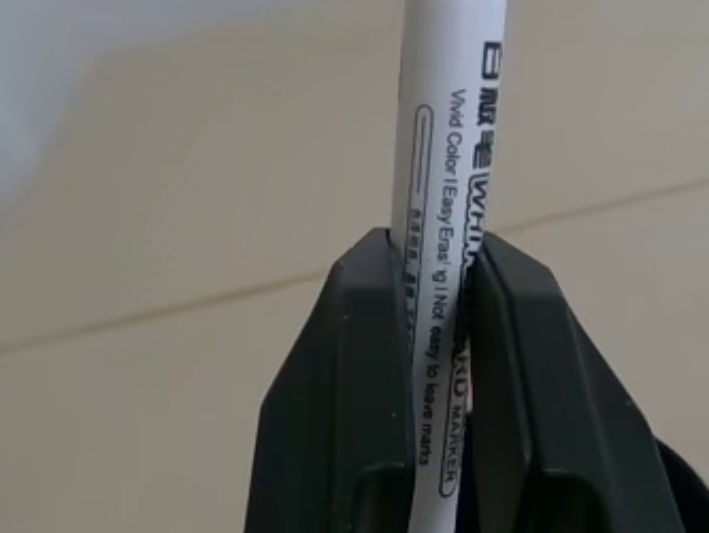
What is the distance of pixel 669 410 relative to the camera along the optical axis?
0.307 metres

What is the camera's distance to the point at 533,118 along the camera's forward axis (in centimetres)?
52.2

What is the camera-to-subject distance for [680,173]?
434mm

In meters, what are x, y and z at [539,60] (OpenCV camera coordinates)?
(0.130, -0.145, 0.583)

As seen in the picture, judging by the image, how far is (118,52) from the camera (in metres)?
0.837

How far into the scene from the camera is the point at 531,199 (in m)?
0.445

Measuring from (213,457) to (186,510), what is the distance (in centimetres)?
2.6

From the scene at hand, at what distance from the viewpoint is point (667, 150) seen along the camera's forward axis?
0.455 m

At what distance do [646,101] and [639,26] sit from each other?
107 mm

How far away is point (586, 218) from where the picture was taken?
1.374 ft

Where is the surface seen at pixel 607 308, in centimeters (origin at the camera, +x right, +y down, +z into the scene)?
(10.8, 1.7, 35.9)

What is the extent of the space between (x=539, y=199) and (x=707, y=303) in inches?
4.60

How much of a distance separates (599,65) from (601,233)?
0.195m

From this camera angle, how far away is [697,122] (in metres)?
0.468
